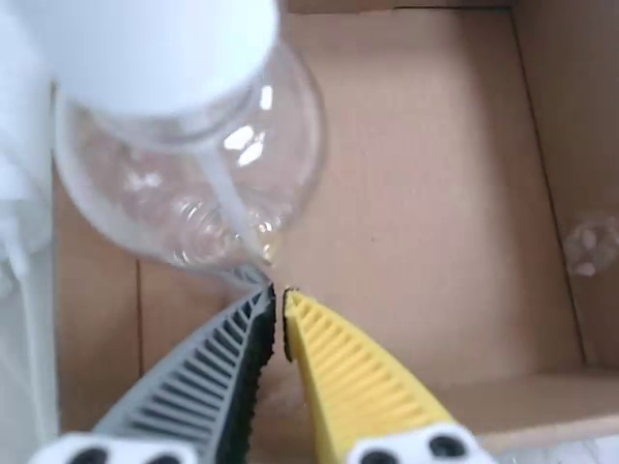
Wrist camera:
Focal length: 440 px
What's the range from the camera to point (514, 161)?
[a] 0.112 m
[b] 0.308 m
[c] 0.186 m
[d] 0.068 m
[c]
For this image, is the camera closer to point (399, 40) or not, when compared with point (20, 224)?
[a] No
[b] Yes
[a]
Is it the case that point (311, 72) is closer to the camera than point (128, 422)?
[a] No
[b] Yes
[a]
